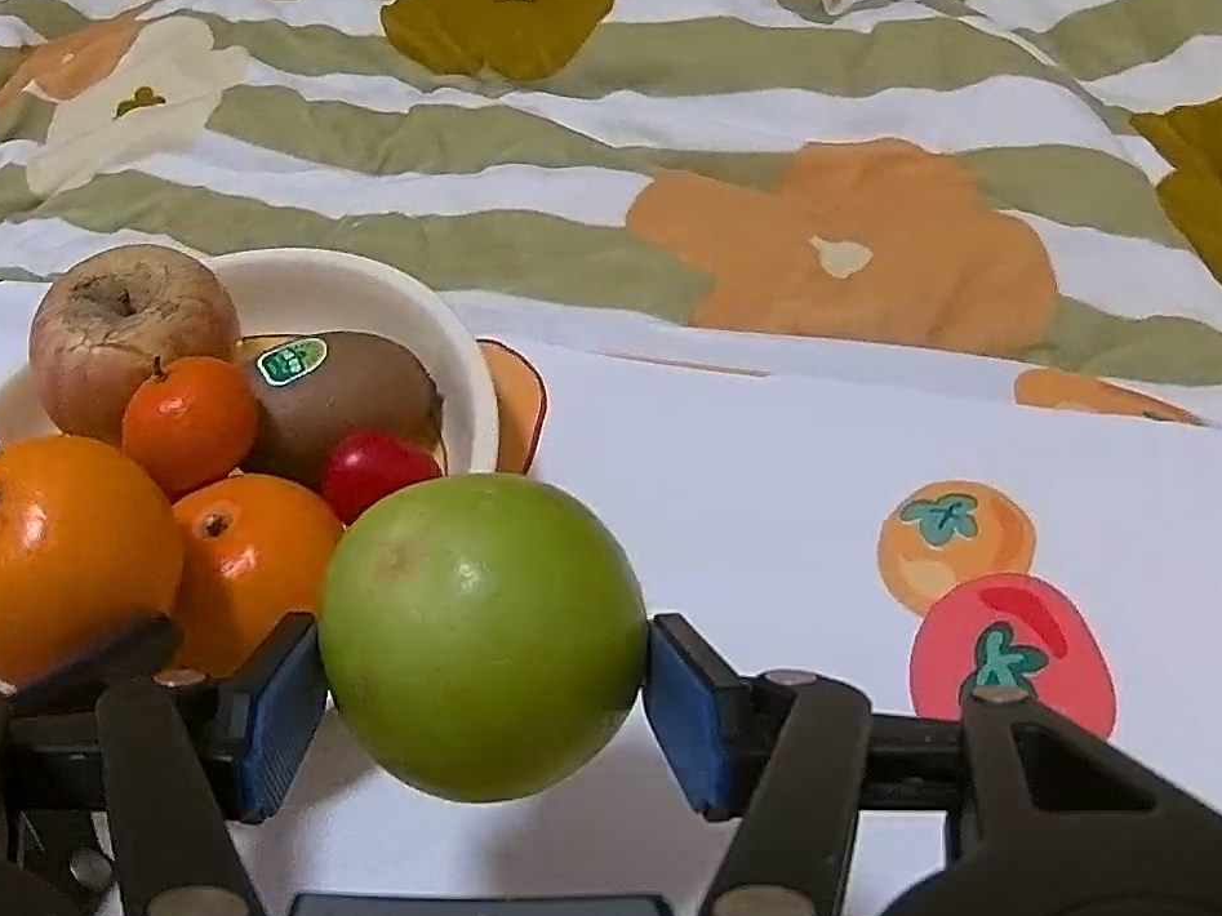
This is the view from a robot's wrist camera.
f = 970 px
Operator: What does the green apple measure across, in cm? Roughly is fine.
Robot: 4 cm.
